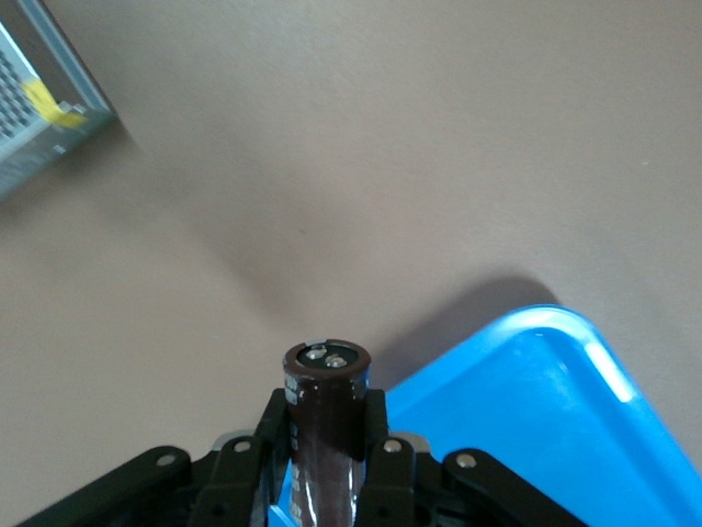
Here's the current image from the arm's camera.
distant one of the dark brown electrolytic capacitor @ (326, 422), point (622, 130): point (622, 130)
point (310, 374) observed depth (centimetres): 14
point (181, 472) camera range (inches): 4
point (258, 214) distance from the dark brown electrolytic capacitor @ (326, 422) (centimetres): 15
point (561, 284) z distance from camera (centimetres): 25
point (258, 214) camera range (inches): 10
